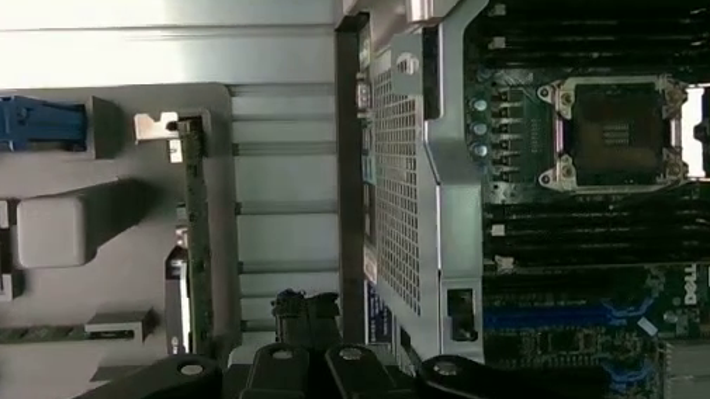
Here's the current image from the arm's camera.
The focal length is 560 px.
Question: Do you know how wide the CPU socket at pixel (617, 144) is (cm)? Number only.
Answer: 8.4

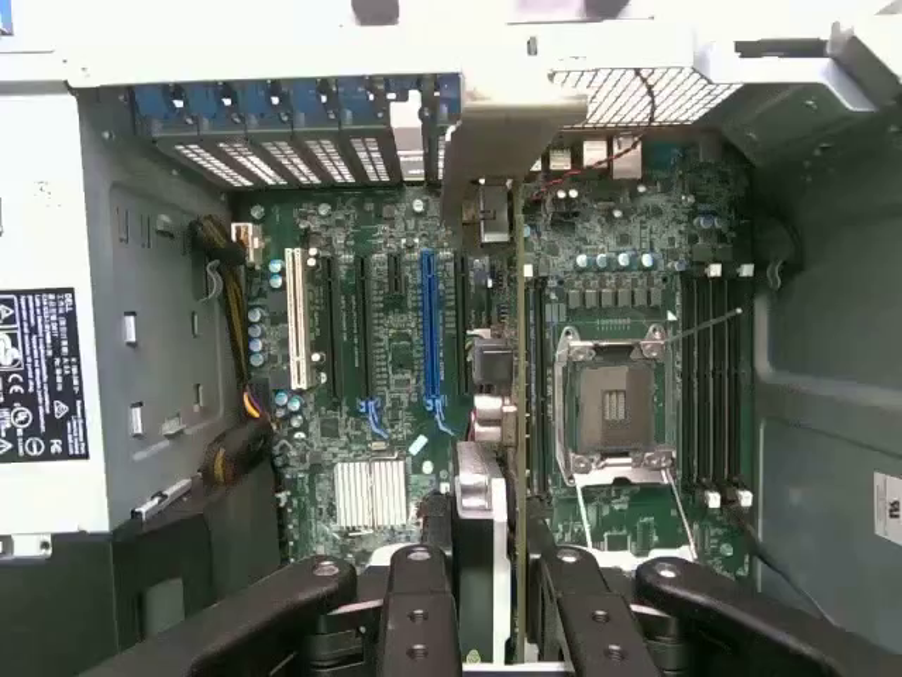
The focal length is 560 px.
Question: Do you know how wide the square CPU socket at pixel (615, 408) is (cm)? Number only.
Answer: 4.9

